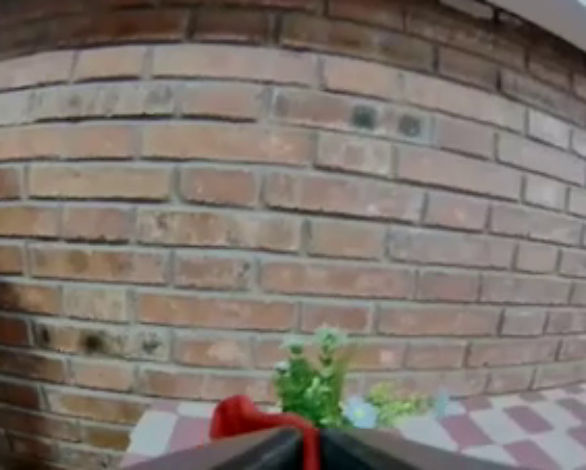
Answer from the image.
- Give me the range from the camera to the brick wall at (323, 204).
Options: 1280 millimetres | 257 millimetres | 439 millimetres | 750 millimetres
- 439 millimetres
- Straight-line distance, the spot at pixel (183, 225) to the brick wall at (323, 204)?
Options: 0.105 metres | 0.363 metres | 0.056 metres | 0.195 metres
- 0.195 metres
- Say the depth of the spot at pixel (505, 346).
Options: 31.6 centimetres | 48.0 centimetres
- 48.0 centimetres
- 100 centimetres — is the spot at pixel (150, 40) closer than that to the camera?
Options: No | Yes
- Yes
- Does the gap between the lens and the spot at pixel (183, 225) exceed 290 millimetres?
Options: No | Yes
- Yes
